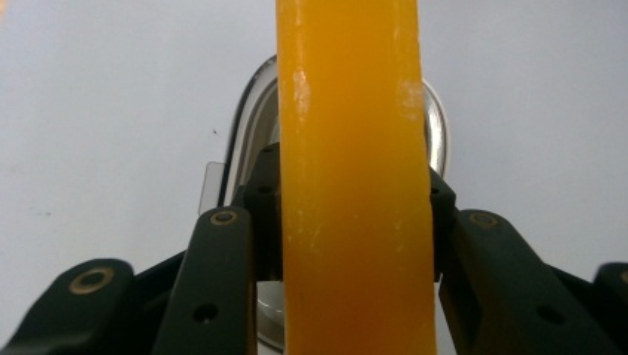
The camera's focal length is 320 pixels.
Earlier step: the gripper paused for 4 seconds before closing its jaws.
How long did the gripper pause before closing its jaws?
4 seconds
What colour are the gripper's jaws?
Black
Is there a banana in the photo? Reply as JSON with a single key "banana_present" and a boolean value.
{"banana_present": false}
Measure the surface at (111, 191) to the surface at (542, 194), straight line. Use a full sentence.
The distance from the surface at (111, 191) to the surface at (542, 194) is 24.0 cm.
Checking: how far is the orange block located at (354, 178) from the surface at (313, 114)? Use a full sentence.
The real-world distance between the orange block located at (354, 178) and the surface at (313, 114) is approximately 1.8 cm.
Given the surface at (379, 56) and the surface at (547, 71), return the one closer to the camera. Use a full sentence.
Of the surface at (379, 56) and the surface at (547, 71), the one in front from the camera's view is the surface at (379, 56).
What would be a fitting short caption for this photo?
Gripper holding a bar above a metal container
